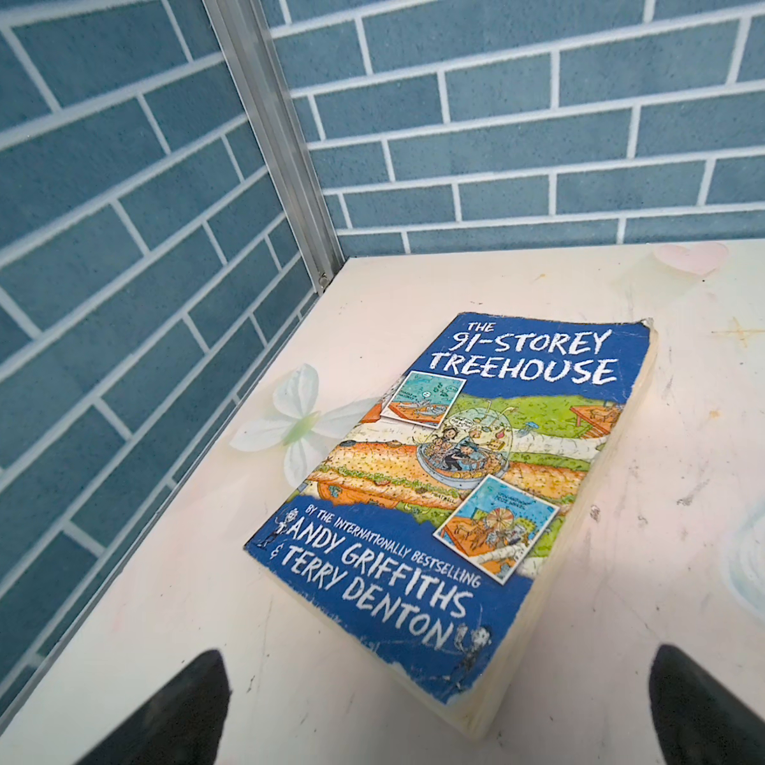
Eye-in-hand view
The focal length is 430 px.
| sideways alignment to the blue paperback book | Left 0.7 cm |
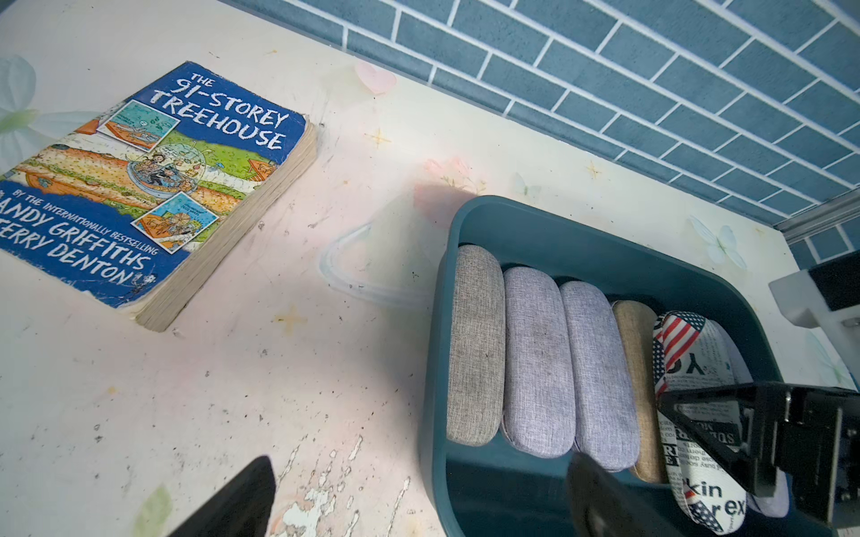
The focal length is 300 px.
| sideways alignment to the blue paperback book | Left 20.6 cm |
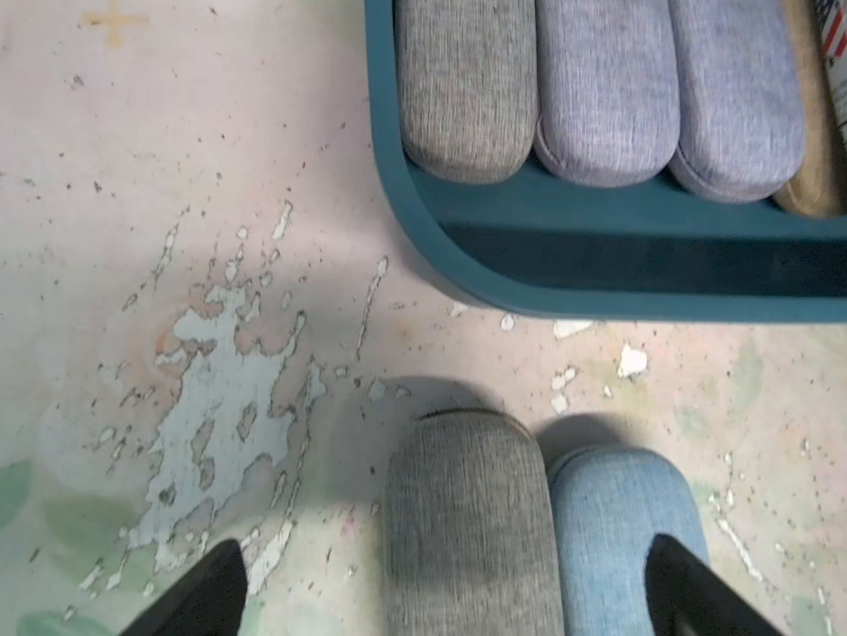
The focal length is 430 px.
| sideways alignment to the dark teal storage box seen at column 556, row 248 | Right 5.0 cm |
